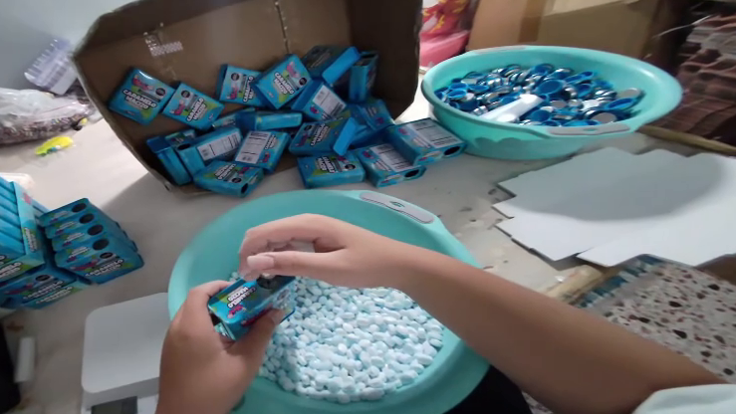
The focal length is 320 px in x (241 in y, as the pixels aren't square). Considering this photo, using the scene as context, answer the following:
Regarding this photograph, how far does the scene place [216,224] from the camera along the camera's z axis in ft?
1.144

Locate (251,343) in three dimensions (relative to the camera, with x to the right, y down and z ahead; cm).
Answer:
(-9.0, 14.8, 24.4)

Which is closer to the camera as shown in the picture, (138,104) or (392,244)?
(392,244)

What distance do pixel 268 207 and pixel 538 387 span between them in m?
0.293

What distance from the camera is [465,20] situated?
143.9cm

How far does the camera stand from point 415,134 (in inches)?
22.89

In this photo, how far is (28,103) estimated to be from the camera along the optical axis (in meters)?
0.496

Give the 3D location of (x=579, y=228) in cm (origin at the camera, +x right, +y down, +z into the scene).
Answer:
(25.6, 3.7, 56.3)

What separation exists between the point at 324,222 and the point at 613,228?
46.1 centimetres

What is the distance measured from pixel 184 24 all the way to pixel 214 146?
0.256 m

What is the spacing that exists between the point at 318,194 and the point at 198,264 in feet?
0.609

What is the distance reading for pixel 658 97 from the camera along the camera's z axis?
2.019 ft

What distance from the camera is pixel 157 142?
1.532 ft

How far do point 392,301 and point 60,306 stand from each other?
1.528ft

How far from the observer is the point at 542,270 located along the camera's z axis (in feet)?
1.679

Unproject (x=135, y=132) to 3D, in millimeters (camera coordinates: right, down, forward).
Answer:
(-403, -185, 472)

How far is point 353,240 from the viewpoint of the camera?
0.233 m

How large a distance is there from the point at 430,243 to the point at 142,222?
1.453 ft

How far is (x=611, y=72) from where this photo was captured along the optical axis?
69.5 cm
